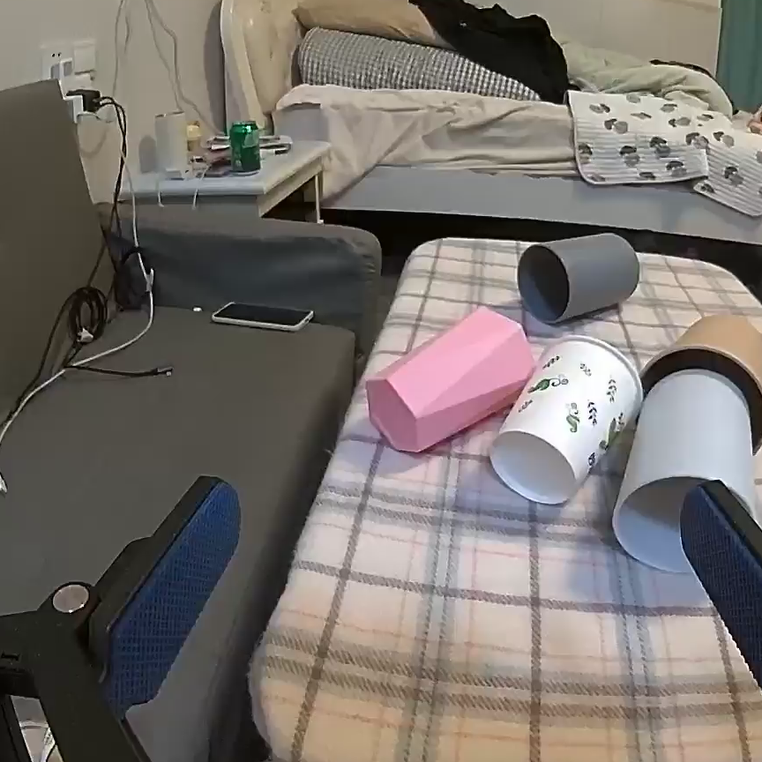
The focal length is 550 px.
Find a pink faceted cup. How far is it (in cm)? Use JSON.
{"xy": [448, 379], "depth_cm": 31.4}
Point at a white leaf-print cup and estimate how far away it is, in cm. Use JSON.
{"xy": [567, 419], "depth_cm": 27.6}
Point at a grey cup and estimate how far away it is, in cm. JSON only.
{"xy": [578, 278], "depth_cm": 45.0}
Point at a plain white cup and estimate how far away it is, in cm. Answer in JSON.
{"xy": [686, 463], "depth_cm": 22.7}
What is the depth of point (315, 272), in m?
0.862
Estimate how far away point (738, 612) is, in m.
0.075
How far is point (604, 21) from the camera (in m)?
2.547
